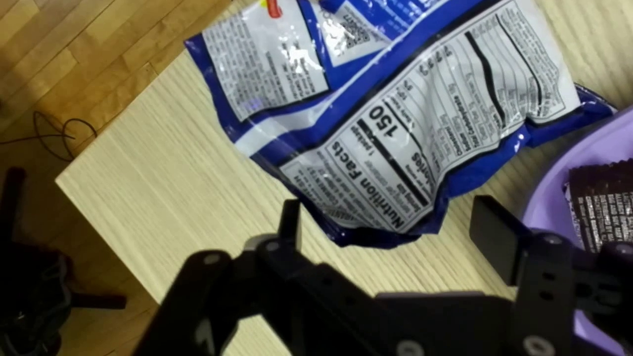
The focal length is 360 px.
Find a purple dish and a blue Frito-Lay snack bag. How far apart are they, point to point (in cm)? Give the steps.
Purple dish: at (605, 147), depth ≈ 17.1 cm
Blue Frito-Lay snack bag: at (392, 144), depth ≈ 13.0 cm
Offset across the image ≈ 10.9 cm
Depth offset = 17.1 − 13.0 = 4.1 cm
Straight-line distance = √(offset across the image² + depth offset²) = √(10.9² + 4.1²) = 11.6 cm
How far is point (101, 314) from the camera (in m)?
1.180
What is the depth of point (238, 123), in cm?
13.5
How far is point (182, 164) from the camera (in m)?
0.216
